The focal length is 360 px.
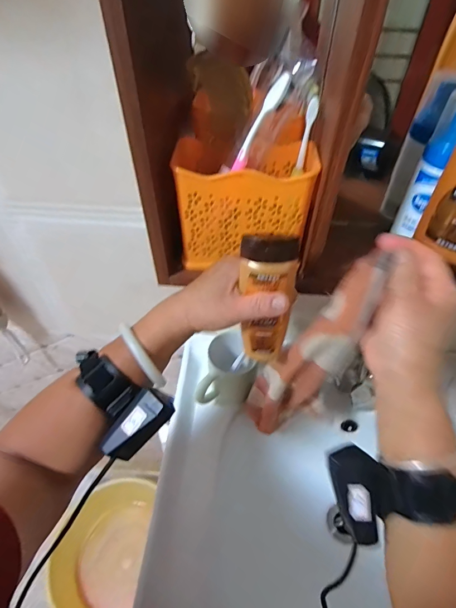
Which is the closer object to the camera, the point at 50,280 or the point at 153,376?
the point at 153,376

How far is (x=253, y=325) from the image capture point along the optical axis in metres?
0.340

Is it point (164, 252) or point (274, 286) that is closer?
point (274, 286)

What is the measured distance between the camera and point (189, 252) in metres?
0.392

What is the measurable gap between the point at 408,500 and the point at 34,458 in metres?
0.296

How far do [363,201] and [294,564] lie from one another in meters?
0.504

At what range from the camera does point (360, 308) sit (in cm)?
29.1

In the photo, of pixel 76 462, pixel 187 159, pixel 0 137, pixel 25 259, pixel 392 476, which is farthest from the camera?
pixel 25 259

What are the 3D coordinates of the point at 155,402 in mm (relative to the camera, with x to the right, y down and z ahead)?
(-63, 85, 314)

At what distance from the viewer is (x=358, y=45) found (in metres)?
0.239

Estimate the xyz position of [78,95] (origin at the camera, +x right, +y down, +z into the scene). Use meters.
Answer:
(-0.229, -0.320, 0.558)

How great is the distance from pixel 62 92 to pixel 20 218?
0.194 metres

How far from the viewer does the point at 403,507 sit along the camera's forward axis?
0.864 ft

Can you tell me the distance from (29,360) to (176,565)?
55.0cm

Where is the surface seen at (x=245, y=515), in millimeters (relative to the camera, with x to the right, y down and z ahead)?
(25, 304, 524)

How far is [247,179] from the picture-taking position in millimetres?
325

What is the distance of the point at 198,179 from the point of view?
12.86 inches

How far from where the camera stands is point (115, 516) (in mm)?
1273

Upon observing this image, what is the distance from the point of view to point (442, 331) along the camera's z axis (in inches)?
10.63

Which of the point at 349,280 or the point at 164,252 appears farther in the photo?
the point at 164,252

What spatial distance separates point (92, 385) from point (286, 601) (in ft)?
1.288

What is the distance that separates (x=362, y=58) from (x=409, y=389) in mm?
236

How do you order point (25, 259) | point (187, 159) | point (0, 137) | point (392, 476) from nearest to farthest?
point (392, 476) < point (187, 159) < point (0, 137) < point (25, 259)
